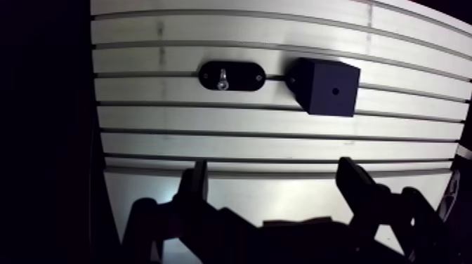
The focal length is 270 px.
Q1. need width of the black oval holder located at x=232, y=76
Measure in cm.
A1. 4.6 cm

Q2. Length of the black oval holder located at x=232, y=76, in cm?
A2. 10.6 cm

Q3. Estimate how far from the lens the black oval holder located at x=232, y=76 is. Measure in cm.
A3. 40.6 cm

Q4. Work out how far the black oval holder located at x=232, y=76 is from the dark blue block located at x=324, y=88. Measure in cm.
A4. 14.0 cm

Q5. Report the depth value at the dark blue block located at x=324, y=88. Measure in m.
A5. 0.357 m

